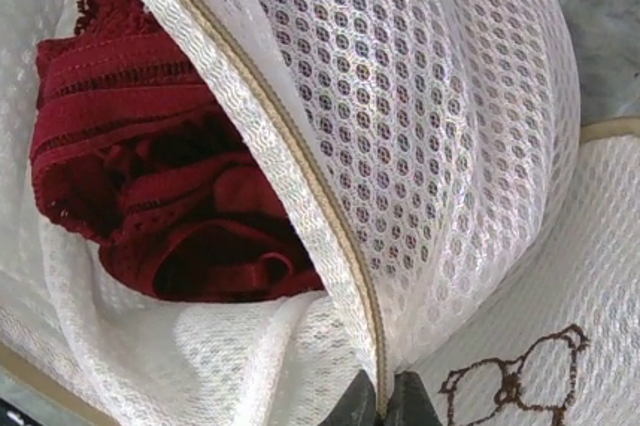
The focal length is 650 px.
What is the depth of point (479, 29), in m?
0.157
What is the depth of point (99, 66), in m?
0.152
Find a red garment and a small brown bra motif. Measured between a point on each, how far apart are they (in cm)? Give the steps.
Red garment: pixel (146, 179), depth ≈ 16.9 cm
Small brown bra motif: pixel (533, 377), depth ≈ 16.6 cm
Gap across the image ≈ 11.3 cm
Depth gap = 16.9 - 16.6 = 0.3 cm
Straight-line distance = sqrt(gap across the image^2 + depth gap^2) = sqrt(11.3^2 + 0.3^2) = 11.3 cm
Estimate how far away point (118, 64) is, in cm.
15.2
